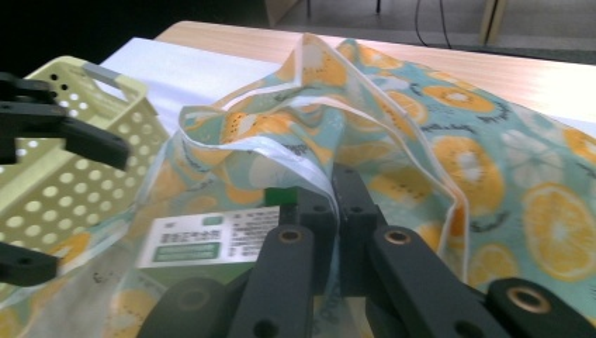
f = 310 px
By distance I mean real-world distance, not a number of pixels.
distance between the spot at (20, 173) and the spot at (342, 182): 45.1 cm
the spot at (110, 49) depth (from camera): 87.5 cm
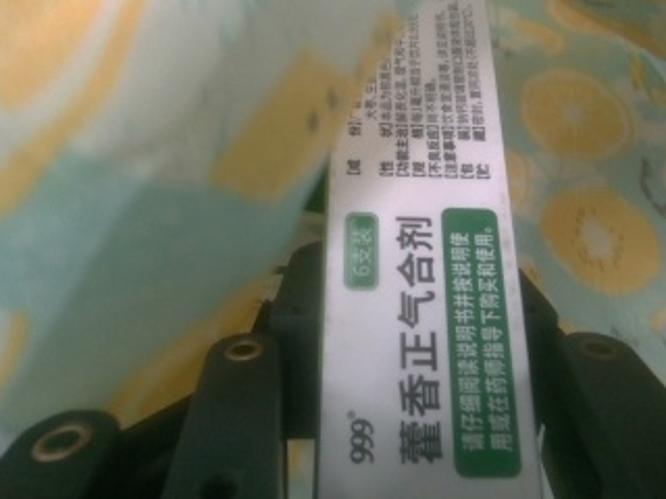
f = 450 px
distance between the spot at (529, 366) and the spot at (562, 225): 13.1 cm
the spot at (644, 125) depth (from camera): 20.3 cm
